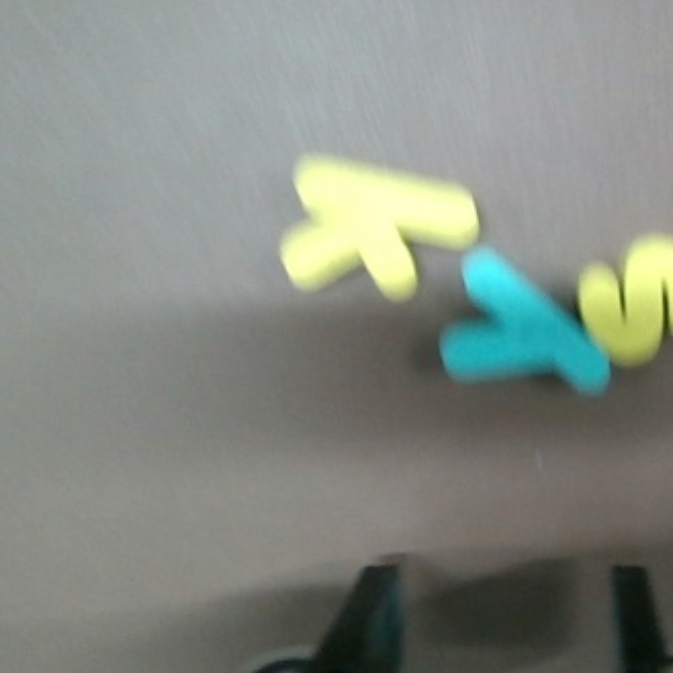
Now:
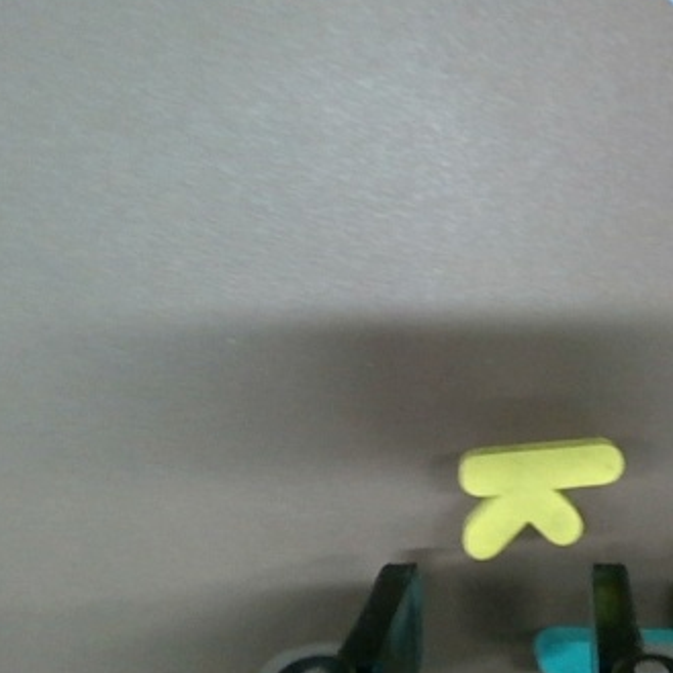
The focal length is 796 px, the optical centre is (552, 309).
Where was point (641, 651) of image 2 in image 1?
on the gripper
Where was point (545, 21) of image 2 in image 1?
out of view
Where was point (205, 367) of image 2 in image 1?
[2, 43]
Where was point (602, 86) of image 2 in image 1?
out of view
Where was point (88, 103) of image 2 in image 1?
out of view
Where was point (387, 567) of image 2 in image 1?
on the gripper
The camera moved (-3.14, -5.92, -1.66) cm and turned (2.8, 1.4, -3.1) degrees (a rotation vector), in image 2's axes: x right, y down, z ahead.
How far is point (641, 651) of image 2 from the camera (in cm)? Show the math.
Match in image 1: it moves with the camera, so can't triangulate
Estimated depth ≈ 12.5 cm
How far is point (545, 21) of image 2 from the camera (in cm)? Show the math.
Match in image 1: out of view, so can't triangulate
Estimated depth ≈ 16.6 cm
